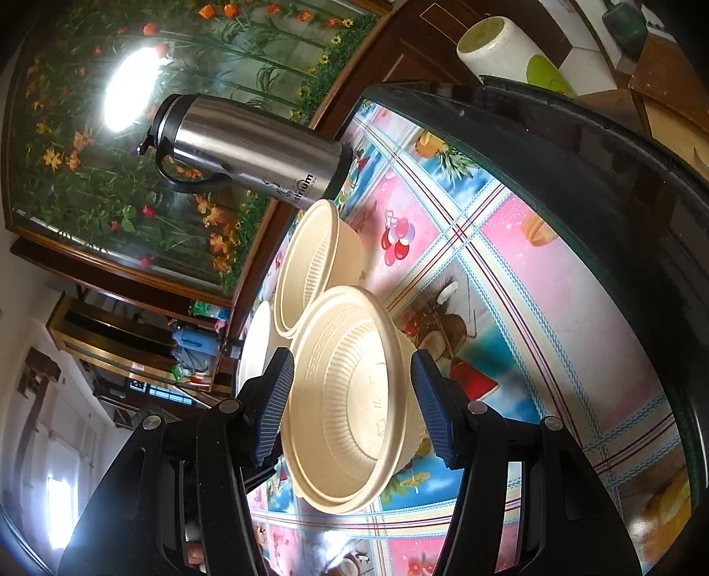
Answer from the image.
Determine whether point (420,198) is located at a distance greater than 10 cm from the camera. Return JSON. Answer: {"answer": true}
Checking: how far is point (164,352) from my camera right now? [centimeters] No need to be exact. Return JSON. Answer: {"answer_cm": 197}
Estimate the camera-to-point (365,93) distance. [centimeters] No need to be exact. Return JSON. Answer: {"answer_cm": 39}
